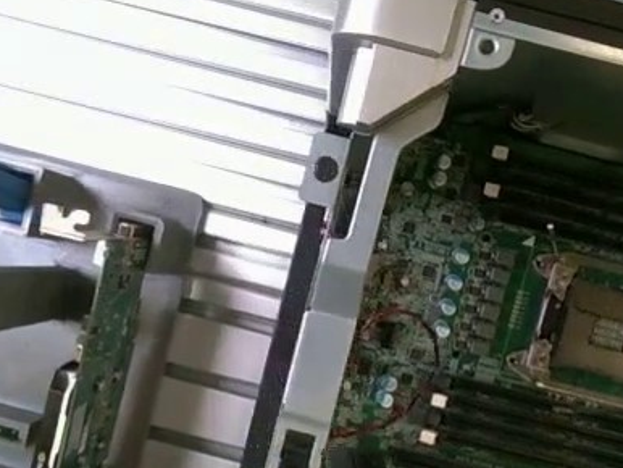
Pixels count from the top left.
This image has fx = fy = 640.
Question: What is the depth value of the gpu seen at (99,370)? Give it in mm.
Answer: 310 mm

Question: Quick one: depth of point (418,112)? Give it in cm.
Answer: 22.1 cm

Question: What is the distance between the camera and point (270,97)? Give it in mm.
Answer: 382 mm

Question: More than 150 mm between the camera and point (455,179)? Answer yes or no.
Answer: Yes

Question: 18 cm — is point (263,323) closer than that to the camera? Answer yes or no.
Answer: No

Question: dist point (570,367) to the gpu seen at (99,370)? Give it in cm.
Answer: 25.1 cm

